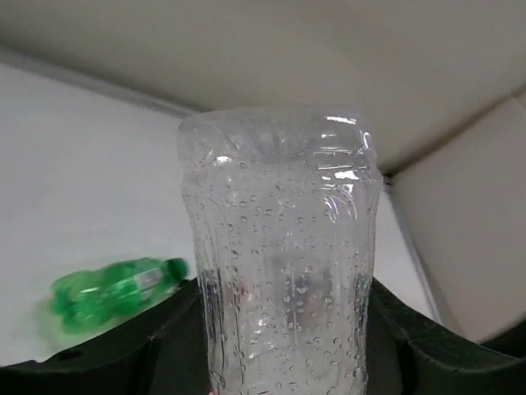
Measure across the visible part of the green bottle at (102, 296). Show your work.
True span ~ 14.8 cm
Endpoints: (51, 309), (184, 278)
Span in the image = sqrt((184 - 51)**2 + (309 - 278)**2) = 137 px
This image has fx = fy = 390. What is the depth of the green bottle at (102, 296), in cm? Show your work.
Depth = focal length * true span / span in the image = 390 * 14.8 / 137 = 42.1 cm
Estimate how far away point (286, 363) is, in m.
0.145
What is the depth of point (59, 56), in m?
0.571
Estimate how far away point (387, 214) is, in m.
0.932
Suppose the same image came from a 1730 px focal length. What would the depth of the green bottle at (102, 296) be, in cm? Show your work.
Depth = focal length * true span / span in the image = 1730 * 14.8 / 137 = 186.9 cm
